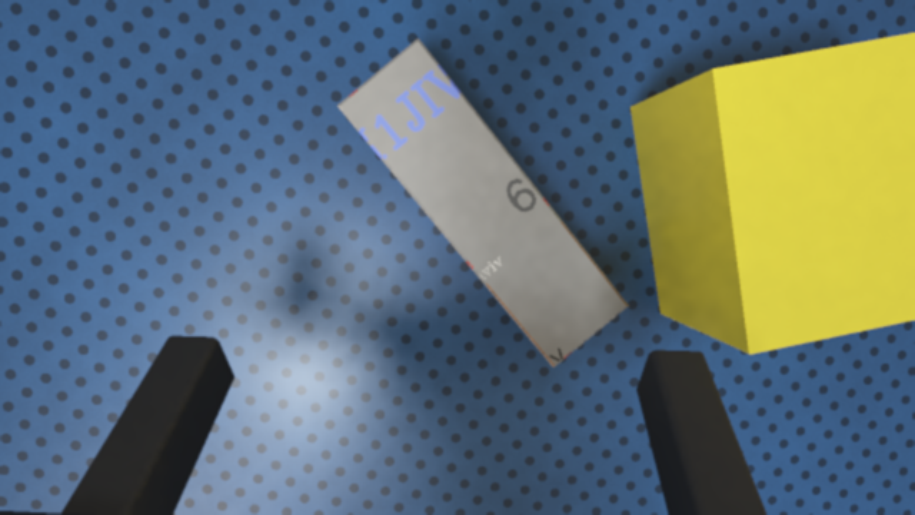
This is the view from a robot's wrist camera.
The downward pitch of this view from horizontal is 83 deg.
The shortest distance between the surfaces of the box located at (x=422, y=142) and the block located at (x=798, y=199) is 21 millimetres.
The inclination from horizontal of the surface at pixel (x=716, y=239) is 90 deg.
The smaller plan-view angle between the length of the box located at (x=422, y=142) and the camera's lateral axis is 51 deg.
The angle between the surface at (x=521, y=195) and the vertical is 90 deg.
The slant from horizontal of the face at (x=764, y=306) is 0 deg.
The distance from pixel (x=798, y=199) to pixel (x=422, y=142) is 104 millimetres.
